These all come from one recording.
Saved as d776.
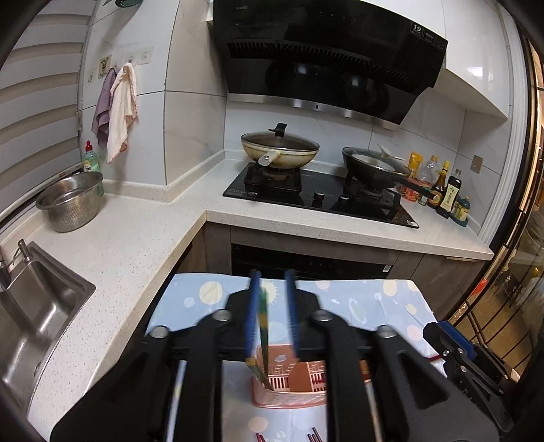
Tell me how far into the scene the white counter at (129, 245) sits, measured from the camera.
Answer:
424 mm
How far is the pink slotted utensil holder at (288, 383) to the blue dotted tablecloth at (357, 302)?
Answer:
255 mm
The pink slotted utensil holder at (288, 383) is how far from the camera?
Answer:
273 mm
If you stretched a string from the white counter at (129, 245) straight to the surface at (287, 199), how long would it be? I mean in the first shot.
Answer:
526 mm
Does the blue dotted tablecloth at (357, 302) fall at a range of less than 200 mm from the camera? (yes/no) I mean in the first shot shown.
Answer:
no
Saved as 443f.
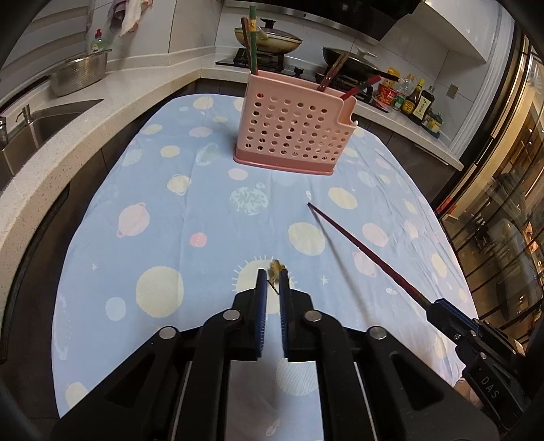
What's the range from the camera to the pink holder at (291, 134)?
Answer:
295 mm
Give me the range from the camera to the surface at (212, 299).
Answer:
184 mm
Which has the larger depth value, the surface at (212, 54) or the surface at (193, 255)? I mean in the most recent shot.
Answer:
the surface at (212, 54)
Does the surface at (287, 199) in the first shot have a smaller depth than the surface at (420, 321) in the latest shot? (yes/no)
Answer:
no
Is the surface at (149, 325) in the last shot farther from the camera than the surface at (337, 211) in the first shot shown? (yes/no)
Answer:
no
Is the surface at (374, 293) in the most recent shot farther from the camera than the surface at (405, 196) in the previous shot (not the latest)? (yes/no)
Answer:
no
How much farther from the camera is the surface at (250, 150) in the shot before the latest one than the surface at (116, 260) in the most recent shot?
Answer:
576 mm
